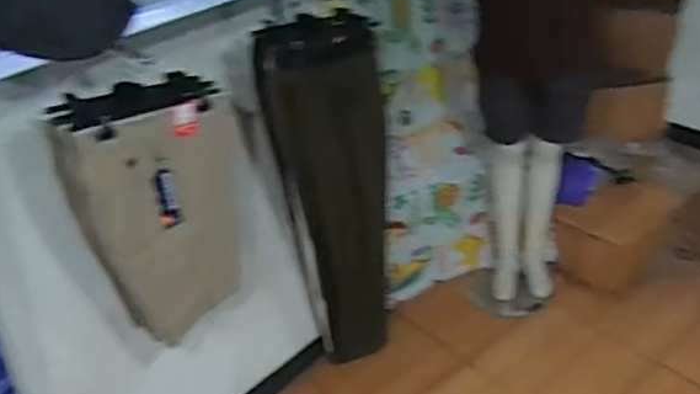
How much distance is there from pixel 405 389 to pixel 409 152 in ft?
2.60

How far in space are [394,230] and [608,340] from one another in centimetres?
81.0

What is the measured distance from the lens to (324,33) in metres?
1.75

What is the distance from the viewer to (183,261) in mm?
1597

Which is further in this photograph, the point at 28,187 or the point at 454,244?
the point at 454,244

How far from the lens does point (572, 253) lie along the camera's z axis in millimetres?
2404

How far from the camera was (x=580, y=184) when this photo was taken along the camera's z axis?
2.43 metres

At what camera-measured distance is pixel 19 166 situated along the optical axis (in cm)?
154.5

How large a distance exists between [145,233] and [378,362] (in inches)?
33.97

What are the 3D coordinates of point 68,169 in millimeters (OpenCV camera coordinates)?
(-545, -53, 1377)

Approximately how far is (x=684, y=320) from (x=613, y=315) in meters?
0.23

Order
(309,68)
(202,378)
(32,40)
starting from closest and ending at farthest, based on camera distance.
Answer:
(32,40) < (309,68) < (202,378)

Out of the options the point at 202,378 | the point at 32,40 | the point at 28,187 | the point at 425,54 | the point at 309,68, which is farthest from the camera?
the point at 425,54

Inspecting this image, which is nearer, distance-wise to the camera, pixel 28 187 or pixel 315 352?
pixel 28 187

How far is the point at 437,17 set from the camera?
2.35 meters

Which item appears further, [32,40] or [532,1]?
[532,1]

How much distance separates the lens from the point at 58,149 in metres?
1.36

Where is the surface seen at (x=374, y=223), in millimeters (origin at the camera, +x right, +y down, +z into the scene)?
(67, 72, 1932)

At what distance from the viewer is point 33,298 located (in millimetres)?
1630

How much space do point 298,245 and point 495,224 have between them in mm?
776

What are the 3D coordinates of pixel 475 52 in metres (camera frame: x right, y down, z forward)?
(0.361, -0.416, 2.037)

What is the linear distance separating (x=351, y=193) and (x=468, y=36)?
76.0 centimetres

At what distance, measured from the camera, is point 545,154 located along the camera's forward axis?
222.1 centimetres
